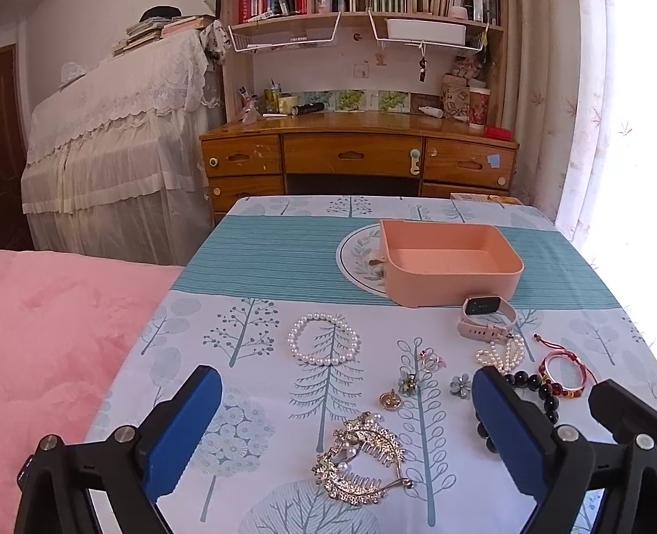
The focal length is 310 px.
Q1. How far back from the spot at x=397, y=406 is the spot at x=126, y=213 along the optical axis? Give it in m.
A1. Just about 0.957 meters.

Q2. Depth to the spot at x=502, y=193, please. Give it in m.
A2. 0.997 meters, roughly.

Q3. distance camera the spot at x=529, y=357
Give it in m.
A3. The spot at x=529, y=357 sits about 0.274 meters away.

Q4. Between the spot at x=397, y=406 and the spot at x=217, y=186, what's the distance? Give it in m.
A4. approx 1.159 meters

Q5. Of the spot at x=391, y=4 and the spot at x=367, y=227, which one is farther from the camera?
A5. It's the spot at x=391, y=4.

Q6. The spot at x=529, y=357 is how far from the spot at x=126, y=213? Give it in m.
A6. roughly 1.506 meters

